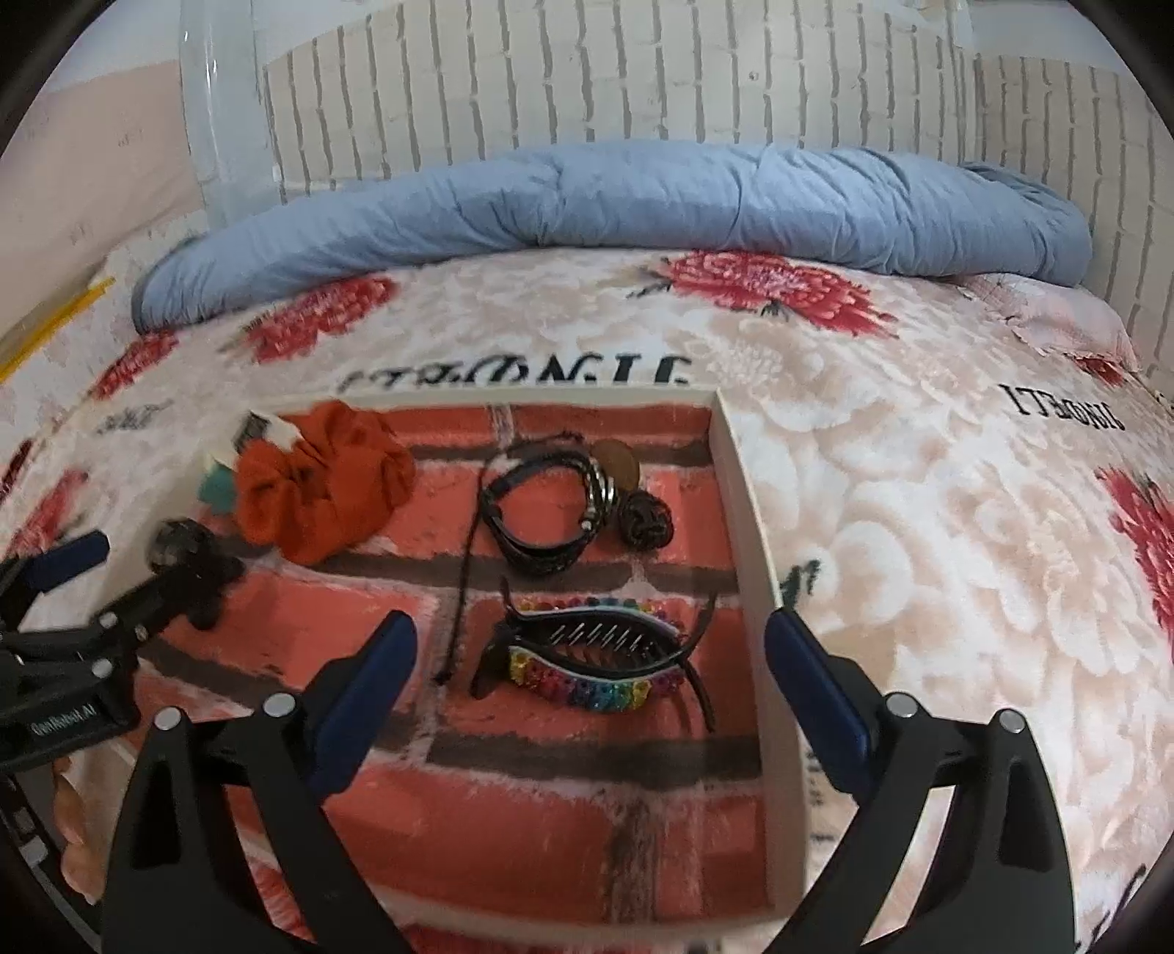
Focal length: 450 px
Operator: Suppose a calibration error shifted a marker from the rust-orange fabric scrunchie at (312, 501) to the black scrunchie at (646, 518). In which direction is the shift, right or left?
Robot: Right.
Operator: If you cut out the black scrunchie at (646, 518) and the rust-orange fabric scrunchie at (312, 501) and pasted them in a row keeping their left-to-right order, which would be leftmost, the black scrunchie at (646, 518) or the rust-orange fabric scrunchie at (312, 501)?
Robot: The rust-orange fabric scrunchie.
